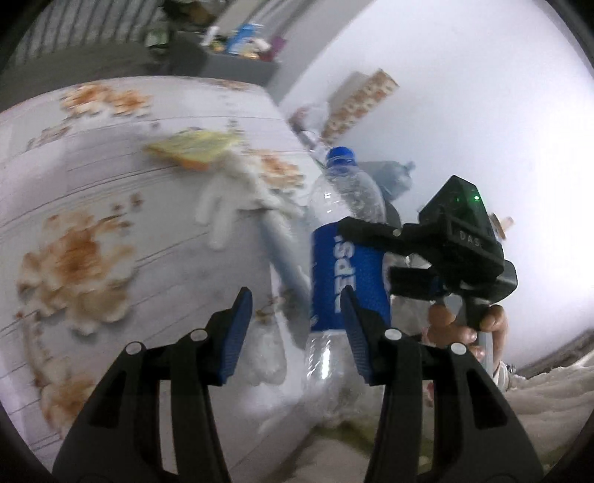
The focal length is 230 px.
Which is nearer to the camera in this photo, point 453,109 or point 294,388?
point 294,388

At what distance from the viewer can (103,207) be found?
165 millimetres

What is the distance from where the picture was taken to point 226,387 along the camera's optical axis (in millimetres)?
160

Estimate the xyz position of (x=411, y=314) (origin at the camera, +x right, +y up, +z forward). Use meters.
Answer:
(0.746, -0.522, 1.324)

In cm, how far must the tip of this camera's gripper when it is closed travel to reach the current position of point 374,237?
6.7

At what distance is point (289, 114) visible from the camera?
1.493 meters

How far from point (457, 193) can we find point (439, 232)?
0.277 feet

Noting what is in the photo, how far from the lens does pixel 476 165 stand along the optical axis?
4.126 feet

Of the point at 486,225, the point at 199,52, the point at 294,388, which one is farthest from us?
the point at 199,52

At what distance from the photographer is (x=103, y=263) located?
146 mm

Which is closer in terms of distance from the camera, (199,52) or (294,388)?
(294,388)

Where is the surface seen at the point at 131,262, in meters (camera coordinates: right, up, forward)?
(-0.151, -0.023, 0.166)

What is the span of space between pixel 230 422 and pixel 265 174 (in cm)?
32.5

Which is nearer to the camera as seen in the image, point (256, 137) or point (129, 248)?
point (129, 248)

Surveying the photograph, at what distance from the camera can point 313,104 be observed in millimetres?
1491

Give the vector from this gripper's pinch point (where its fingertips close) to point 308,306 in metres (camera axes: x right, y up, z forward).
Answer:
(0.012, -0.049, 0.134)

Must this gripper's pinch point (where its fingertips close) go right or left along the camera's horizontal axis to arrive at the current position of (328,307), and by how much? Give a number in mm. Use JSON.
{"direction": "right", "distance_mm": 20}

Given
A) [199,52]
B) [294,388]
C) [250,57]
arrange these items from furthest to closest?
1. [250,57]
2. [199,52]
3. [294,388]

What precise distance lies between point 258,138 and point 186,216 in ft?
0.747

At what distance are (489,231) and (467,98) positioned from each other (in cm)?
173.7

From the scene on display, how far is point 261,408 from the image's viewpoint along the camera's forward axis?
0.165 m

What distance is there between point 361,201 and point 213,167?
208 mm

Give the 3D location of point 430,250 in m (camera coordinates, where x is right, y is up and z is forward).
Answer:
(0.092, -0.010, 0.141)

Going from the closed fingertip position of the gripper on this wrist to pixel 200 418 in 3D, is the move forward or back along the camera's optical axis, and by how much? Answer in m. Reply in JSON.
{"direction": "back", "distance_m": 0.095}

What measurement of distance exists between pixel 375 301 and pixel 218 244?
0.169 metres

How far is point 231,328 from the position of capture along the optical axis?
2.98 inches

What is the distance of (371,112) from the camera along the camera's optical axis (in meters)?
1.528
